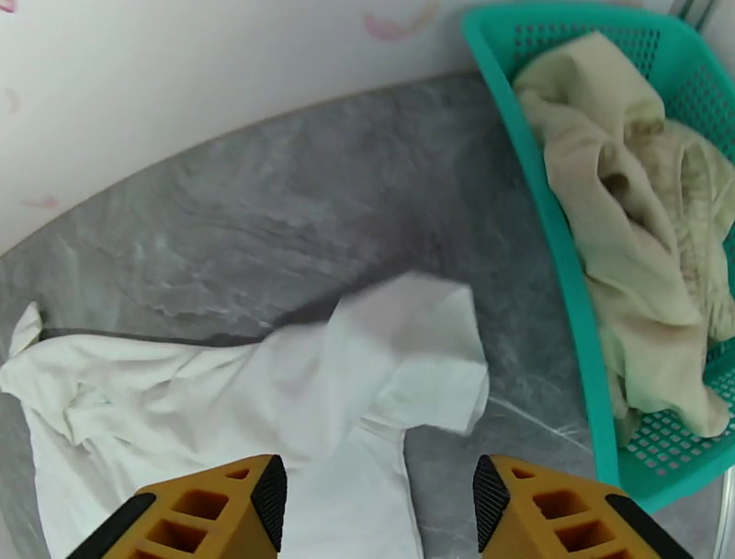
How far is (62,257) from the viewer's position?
35.7 centimetres

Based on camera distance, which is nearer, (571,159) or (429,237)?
(571,159)

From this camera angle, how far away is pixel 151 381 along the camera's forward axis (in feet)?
0.997

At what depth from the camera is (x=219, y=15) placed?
0.215 m

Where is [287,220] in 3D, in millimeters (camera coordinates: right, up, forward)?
(-77, 52, 317)

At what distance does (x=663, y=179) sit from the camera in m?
0.188

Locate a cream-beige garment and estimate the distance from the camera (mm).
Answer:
[634, 230], 148 mm

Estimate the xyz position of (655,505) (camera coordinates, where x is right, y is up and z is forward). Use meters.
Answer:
(0.155, -0.124, 0.141)

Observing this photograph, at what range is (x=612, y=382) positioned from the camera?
19.7 centimetres

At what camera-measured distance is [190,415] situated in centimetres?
29.3

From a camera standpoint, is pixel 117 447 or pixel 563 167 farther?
pixel 117 447

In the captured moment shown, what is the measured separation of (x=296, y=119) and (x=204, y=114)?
9.2 cm

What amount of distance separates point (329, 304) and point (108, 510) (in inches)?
13.88

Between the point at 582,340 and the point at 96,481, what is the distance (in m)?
0.473

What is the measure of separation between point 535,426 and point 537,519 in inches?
8.87

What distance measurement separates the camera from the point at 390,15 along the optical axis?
25.4 centimetres

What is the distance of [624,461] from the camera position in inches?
7.36

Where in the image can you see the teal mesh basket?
(551, 211)

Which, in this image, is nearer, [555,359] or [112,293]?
[555,359]
